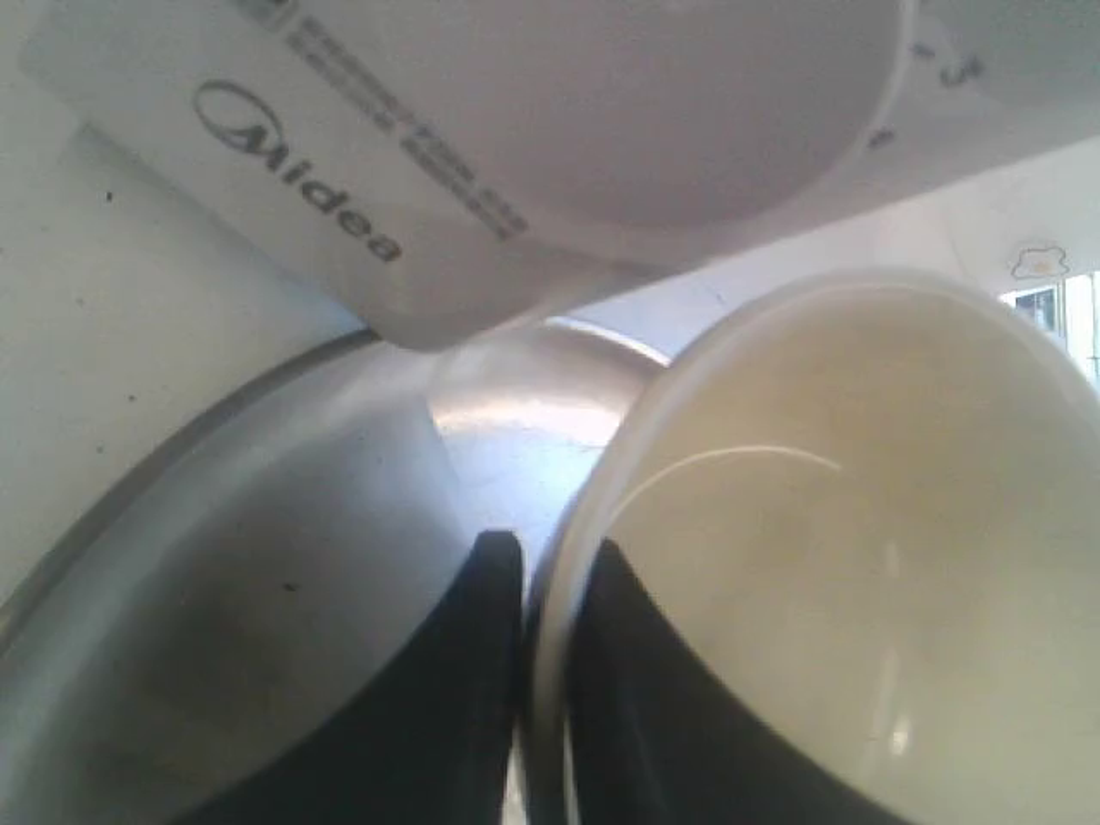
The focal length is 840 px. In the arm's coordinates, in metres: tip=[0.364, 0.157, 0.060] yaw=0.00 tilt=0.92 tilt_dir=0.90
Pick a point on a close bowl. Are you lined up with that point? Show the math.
Close bowl: at (825, 568)
Going straight down, the gripper lands at: (380, 617)
Gap right in the image ≈ 0.068 m
Gap up in the image ≈ 0.010 m
Image right, in the arm's axes = (cos(yaw), sin(yaw)) = (cos(0.00), sin(0.00)) = (1.000, 0.000)
Image up, in the arm's axes = (-sin(yaw), cos(yaw)) = (0.000, 1.000)
Move = gap right · image right + gap up · image up = 0.068 · (1.000, 0.000) + 0.010 · (0.000, 1.000) = (0.068, 0.010) m
New position = tip + move = (0.364, 0.157) + (0.068, 0.010) = (0.432, 0.167) m
Distance to move = √(0.068² + 0.010²) = 0.069 m
Lined up (within 0.02 m)? 0.069 ≥ 0.02, so no
